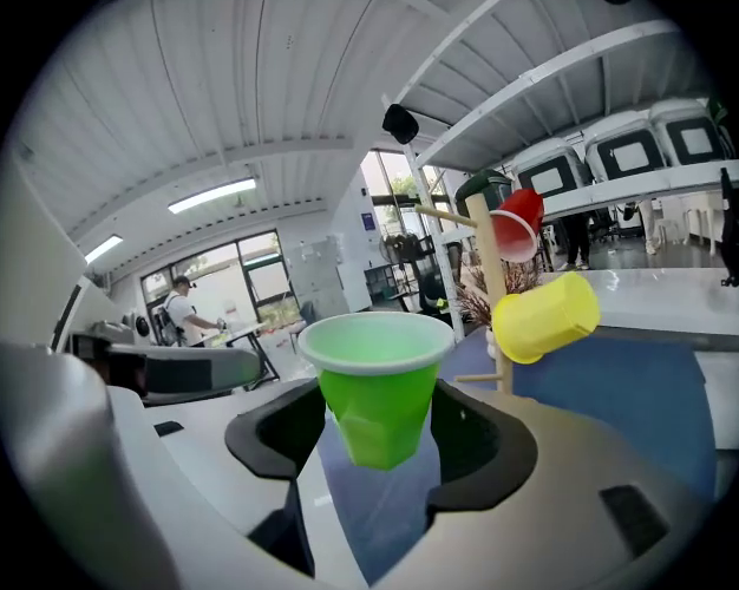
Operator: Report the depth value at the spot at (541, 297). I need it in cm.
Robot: roughly 10.5 centimeters
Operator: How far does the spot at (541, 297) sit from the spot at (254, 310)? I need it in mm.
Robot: roughly 4137 millimeters
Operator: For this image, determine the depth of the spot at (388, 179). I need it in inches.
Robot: roughly 184.2 inches
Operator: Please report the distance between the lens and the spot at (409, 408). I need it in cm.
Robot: roughly 6.2 centimeters
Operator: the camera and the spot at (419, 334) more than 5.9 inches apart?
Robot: no
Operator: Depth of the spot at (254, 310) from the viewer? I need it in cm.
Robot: roughly 336.4 centimeters
